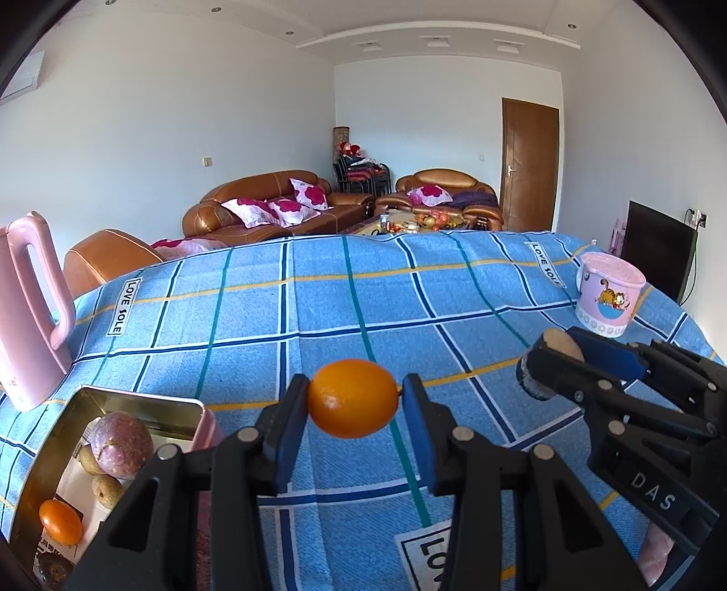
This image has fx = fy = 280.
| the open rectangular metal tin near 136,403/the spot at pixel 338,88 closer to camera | the open rectangular metal tin near 136,403 |
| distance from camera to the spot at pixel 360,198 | 3.210 m |
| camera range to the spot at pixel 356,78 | 3.272 m |
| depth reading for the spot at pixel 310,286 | 0.306 m |
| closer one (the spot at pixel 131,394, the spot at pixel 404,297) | the spot at pixel 131,394 |
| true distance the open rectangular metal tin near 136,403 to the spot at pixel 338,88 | 4.953 m |
